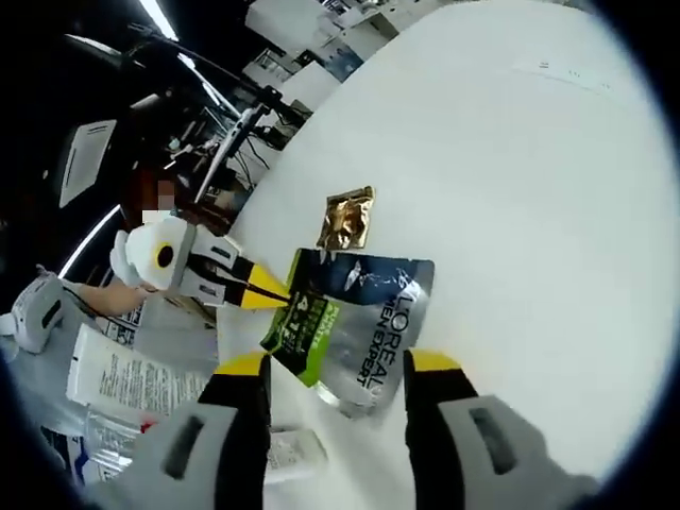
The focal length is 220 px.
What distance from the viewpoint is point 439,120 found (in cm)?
17.8

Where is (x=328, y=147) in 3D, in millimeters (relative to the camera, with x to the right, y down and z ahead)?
(-14, -168, 319)

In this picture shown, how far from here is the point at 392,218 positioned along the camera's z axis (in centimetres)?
17.6

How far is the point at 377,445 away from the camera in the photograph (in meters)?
0.105

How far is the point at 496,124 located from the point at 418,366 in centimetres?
19.1

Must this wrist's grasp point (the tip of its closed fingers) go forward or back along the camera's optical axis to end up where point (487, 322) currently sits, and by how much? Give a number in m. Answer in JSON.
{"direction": "back", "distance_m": 0.030}

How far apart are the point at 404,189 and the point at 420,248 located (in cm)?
6.0

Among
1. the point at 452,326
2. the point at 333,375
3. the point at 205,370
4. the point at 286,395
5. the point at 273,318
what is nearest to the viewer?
the point at 452,326

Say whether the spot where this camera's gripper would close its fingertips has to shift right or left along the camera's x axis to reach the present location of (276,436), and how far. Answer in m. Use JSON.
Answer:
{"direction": "left", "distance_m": 0.055}

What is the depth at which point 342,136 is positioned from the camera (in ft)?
0.991

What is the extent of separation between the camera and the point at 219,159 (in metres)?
0.442

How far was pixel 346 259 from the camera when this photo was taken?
0.193 meters

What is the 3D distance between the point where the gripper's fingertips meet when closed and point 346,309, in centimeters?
4.5

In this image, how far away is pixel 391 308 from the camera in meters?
0.144

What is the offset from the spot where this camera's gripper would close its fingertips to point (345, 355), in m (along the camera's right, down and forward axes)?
(-0.006, 0.018, 0.026)

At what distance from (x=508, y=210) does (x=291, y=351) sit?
0.210m

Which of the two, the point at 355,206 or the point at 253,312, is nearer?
the point at 355,206

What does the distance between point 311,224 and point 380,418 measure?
209mm

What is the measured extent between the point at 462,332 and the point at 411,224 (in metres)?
0.087

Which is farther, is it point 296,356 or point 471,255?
point 296,356

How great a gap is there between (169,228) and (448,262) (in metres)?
0.233

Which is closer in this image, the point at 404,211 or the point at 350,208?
the point at 404,211

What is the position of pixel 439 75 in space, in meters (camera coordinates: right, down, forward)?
(0.135, -0.239, 0.204)

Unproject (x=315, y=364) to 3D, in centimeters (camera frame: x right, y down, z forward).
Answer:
(-1.9, 9.1, 16.9)

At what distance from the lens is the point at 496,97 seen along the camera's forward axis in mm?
134

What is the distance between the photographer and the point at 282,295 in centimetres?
22.2

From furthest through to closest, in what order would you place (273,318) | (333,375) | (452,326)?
(273,318), (333,375), (452,326)
